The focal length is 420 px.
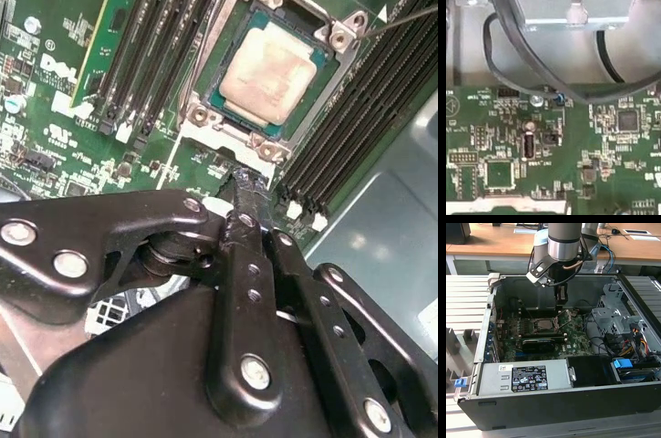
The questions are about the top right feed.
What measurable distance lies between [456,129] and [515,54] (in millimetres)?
59

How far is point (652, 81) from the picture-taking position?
240mm

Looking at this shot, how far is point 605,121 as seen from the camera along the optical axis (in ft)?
0.80

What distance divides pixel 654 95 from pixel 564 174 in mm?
68

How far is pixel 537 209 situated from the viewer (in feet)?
0.75

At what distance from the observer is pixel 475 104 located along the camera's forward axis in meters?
0.23

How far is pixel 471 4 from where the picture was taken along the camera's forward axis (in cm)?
25.4

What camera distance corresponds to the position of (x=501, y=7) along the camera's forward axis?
172 millimetres

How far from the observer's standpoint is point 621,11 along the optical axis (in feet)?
0.54

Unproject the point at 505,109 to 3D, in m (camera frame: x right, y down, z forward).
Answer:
(-0.027, 0.001, 0.237)

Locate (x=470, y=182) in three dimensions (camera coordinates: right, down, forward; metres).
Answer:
(-0.047, 0.042, 0.229)

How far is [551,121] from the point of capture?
24.0cm

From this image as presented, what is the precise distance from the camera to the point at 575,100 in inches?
8.83

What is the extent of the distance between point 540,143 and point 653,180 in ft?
0.22

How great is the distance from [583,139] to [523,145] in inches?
1.44

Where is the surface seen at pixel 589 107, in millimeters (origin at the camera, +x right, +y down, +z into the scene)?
(20, 0, 244)
